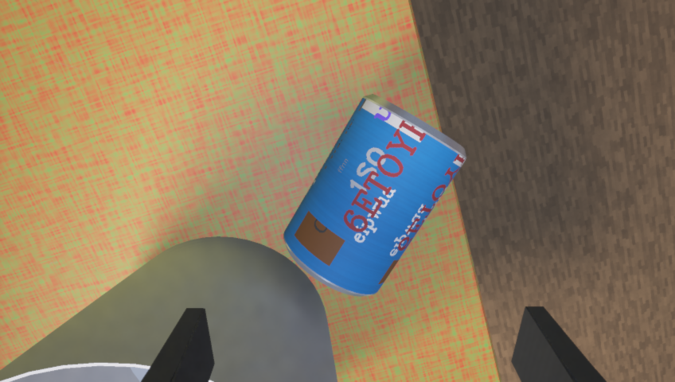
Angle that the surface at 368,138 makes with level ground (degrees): 43°
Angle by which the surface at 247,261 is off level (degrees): 85°
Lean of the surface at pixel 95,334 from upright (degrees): 4°
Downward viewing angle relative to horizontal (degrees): 76°
